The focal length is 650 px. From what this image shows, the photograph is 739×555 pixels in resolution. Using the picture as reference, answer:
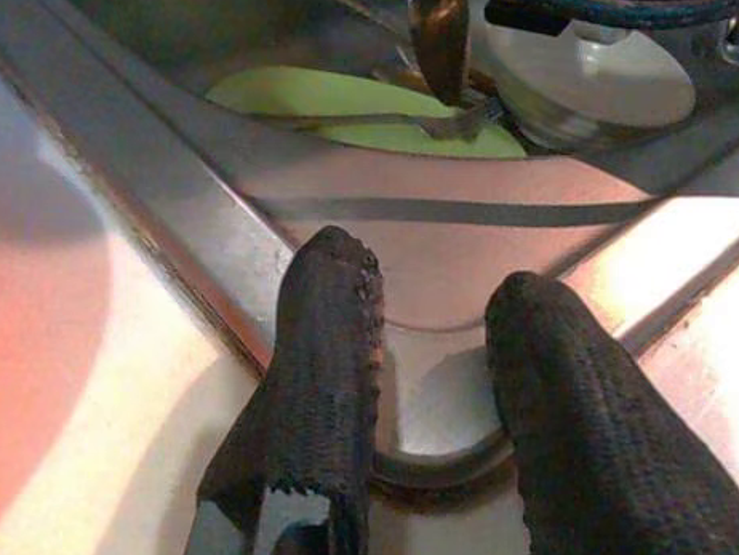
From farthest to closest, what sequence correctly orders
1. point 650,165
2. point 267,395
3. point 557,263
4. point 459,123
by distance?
point 459,123 > point 650,165 > point 557,263 > point 267,395

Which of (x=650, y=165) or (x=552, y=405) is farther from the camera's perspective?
(x=650, y=165)

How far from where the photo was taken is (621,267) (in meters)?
0.127

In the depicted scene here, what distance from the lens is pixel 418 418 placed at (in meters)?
0.102

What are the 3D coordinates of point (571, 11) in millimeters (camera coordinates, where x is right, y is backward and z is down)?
(45, -143, -59)

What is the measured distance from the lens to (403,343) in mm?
112

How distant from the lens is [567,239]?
13.7cm

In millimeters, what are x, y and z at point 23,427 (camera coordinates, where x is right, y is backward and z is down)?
(-60, -112, 26)

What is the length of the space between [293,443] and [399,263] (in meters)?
0.071

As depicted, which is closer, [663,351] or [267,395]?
[267,395]

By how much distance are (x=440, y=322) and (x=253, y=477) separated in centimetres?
6.2

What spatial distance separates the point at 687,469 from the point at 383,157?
109 millimetres

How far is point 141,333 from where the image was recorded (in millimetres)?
125

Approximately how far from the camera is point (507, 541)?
0.321 feet

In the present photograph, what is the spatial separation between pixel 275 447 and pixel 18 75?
0.156m

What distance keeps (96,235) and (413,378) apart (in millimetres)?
78

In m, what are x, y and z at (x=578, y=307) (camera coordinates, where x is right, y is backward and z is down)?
(0.027, -0.085, 0.004)

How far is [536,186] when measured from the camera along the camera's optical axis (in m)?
0.150

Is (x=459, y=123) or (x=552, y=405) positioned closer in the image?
(x=552, y=405)

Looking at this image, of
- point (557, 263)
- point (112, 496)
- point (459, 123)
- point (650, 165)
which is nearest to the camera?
point (112, 496)

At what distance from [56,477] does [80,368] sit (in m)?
0.021

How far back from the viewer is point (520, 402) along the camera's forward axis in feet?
0.278

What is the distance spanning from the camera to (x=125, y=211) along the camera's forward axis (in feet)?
0.464
